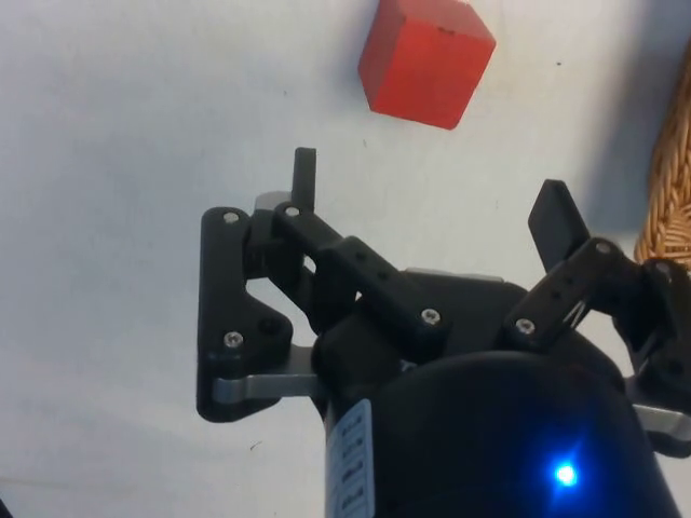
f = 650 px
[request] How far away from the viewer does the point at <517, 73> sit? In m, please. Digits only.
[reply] 0.384
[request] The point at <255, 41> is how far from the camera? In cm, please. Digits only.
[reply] 35.2
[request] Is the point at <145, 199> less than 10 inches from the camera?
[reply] no
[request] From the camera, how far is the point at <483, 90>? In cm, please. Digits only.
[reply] 38.8
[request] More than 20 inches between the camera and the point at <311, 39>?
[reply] no
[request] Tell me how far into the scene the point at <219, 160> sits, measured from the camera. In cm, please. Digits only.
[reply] 39.6
